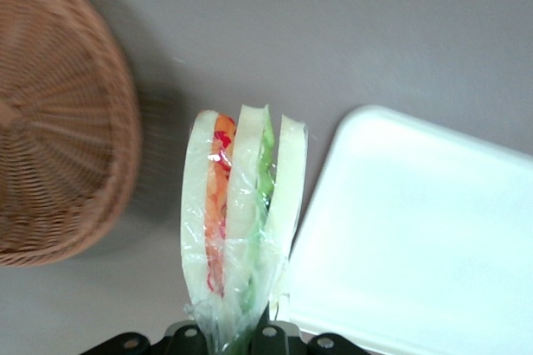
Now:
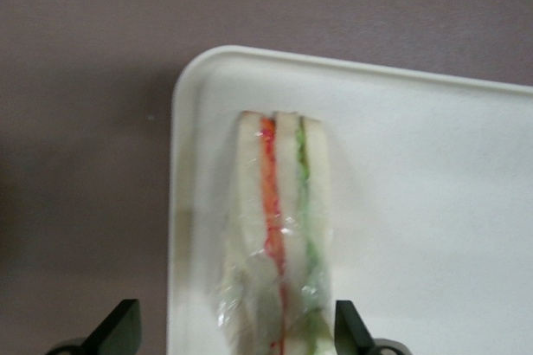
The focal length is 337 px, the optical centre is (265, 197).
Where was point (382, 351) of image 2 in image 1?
on the gripper
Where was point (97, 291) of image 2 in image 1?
hidden
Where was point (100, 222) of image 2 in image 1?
hidden
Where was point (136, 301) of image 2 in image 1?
on the gripper
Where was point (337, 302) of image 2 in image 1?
on the gripper
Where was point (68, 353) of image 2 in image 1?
on the gripper
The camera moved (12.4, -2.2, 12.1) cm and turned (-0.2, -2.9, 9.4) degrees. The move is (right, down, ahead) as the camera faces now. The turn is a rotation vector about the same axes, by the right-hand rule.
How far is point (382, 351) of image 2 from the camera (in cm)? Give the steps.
Same point in image 1: it moves with the camera, so can't triangulate
Depth ≈ 10.6 cm
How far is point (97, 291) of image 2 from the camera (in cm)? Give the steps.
Same point in image 1: hidden, so can't triangulate
Depth ≈ 25.5 cm
